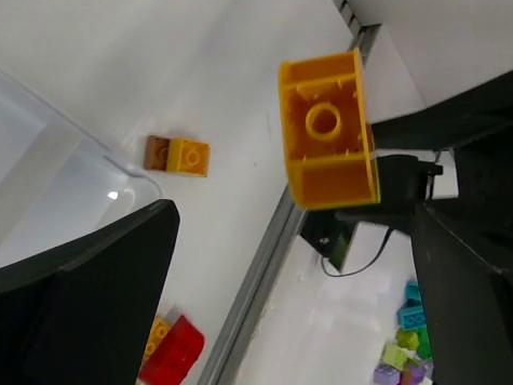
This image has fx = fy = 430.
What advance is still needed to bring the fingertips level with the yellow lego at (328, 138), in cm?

approximately 2.6 centimetres

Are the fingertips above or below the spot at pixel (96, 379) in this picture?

above

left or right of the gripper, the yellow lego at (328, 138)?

right

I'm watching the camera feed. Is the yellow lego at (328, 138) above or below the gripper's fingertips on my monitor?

above

